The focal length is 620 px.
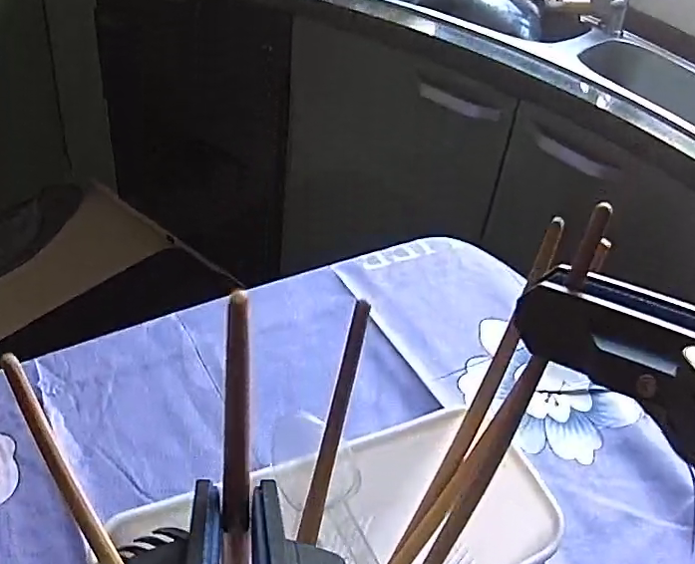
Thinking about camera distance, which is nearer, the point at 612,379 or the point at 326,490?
the point at 612,379

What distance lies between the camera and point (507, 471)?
20.1 centimetres

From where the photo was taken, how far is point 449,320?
0.485 metres

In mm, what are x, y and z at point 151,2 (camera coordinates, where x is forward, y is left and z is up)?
(1128, 376, 588)

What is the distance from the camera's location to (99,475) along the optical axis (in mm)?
336

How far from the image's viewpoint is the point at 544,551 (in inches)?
6.91

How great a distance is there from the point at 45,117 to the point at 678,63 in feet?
5.228

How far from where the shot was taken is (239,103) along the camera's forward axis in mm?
1127

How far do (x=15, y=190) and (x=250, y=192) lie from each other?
2.894ft

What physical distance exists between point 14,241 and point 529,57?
1448 mm

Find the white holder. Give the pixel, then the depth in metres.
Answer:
[522,516], 0.188 metres

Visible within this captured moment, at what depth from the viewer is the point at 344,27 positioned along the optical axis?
878mm

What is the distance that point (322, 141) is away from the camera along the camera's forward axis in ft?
3.412

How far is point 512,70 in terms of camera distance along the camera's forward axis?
2.450 ft

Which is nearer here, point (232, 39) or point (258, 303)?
point (258, 303)

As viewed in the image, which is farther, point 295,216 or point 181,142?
point 181,142

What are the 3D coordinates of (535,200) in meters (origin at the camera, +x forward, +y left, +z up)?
(0.817, -0.262, 0.114)

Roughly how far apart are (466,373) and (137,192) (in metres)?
1.325
